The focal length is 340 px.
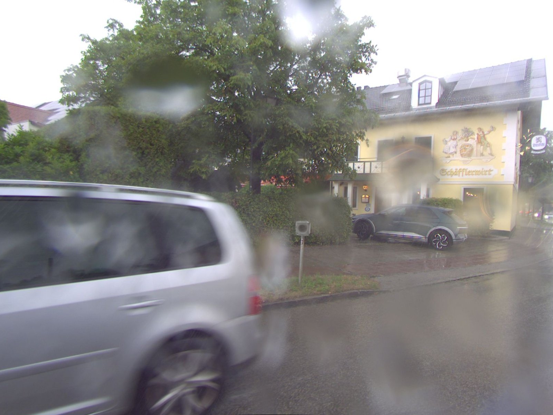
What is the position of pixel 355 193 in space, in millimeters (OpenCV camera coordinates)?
(5362, -921, 22993)

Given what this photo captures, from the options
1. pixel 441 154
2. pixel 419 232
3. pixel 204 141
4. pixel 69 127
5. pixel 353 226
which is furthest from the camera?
pixel 441 154

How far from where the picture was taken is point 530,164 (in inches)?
1203

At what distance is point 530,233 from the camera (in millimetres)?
19936

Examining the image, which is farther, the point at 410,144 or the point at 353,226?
the point at 410,144

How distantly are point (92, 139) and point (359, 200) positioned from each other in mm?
18215

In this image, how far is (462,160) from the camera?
19276 mm

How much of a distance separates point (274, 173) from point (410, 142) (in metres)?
13.3

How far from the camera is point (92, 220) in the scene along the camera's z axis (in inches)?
86.3

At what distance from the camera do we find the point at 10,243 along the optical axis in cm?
184

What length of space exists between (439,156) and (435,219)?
27.8ft

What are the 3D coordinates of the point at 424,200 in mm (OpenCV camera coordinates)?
(6700, -322, 15403)

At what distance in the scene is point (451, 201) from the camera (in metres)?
16.6

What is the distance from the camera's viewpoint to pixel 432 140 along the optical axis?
66.3 feet

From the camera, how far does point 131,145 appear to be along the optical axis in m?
7.94

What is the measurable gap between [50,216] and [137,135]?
6469 mm

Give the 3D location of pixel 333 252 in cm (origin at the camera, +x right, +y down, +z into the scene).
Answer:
(169, 129, 999)

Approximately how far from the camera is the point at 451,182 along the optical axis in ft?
64.4

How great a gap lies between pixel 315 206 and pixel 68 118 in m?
7.31

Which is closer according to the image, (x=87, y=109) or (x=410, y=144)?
(x=87, y=109)

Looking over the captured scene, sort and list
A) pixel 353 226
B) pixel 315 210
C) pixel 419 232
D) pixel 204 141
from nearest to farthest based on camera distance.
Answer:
pixel 204 141 < pixel 315 210 < pixel 419 232 < pixel 353 226

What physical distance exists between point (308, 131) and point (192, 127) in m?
3.21

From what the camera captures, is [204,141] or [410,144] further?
[410,144]
